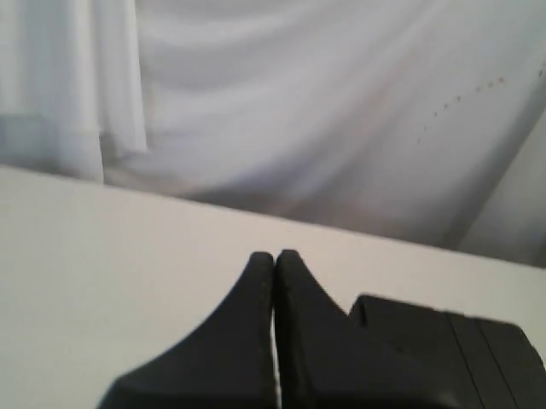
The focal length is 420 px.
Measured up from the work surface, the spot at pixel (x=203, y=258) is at 0 cm.
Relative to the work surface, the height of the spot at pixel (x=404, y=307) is 6 cm.
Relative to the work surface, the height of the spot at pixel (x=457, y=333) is 6 cm.
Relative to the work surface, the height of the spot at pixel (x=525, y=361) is 6 cm.
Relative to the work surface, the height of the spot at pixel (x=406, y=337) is 6 cm.
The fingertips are 31 cm off the work surface.
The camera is 39 cm above the work surface.
